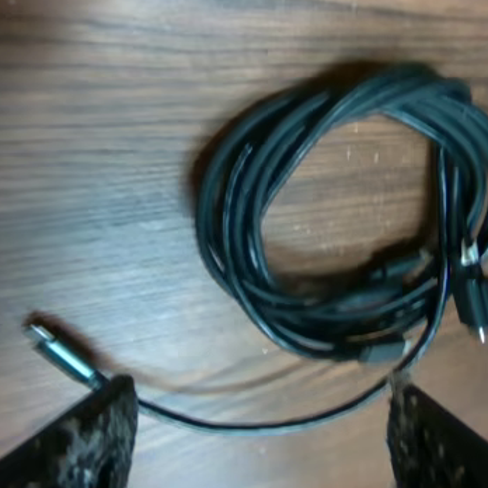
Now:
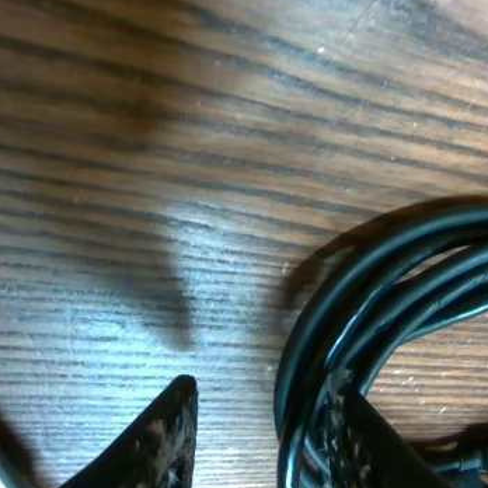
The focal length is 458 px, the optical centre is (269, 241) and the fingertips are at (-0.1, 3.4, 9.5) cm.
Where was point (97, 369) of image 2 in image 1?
[93, 262]
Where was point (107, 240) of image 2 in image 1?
[75, 172]
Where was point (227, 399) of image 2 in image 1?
[184, 268]
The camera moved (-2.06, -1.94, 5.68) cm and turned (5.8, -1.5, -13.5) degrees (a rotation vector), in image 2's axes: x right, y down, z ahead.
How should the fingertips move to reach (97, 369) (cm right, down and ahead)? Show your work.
Same point in image 1: (93, 262)
Lens distortion: small
Without the rotation = (93, 262) rotated by (-5.8, 1.5, 13.5) degrees = (100, 268)
Shift in y = 268 - 369 = -101 px
Pixels from centre = 268 - 241 = 27 px
Depth = (focal length × move down - pixels from centre × move ahead) / shift = (458 × (-1.94) - 27 × 5.68) / (-101) = (-888.52 - 153.36) / (-101) = -1041.88 / (-101) = 10.3 cm
Right of the camera = (x - centre x) × depth / focal length = (97 - 269) × 10.3 / 458 = -3.9 cm
Down from the camera = (y - centre y) × depth / focal length = (369 - 241) × 10.3 / 458 = 2.9 cm
Offset = (right, down, depth) - fingertips = (-3.9, 2.9, 10.3) - (-0.1, 3.4, 9.5) = (-3.8, -0.5, 0.8) cm
Between the fingers? maybe
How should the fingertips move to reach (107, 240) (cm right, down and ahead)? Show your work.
Same point in image 1: (75, 172)
Lens distortion: small
Without the rotation = (75, 172) rotated by (-5.8, 1.5, 13.5) degrees = (107, 178)
Shift in y = 178 - 240 = -62 px
Pixels from centre = 178 - 241 = -63 px
Depth = (focal length × move down - pixels from centre × move ahead) / shift = (458 × (-1.94) - (-63) × 5.68) / (-62) = (-888.52 - (-357.84)) / (-62) = -530.68 / (-62) = 8.6 cm
Right of the camera = (x - centre x) × depth / focal length = (107 - 269) × 8.6 / 458 = -3.0 cm
Down from the camera = (y - centre y) × depth / focal length = (240 - 241) × 8.6 / 458 = 0.0 cm
Offset = (right, down, depth) - fingertips = (-3.0, 0.0, 8.6) - (-0.1, 3.4, 9.5) = (-2.9, -3.4, -0.9) cm
Between the fingers? no
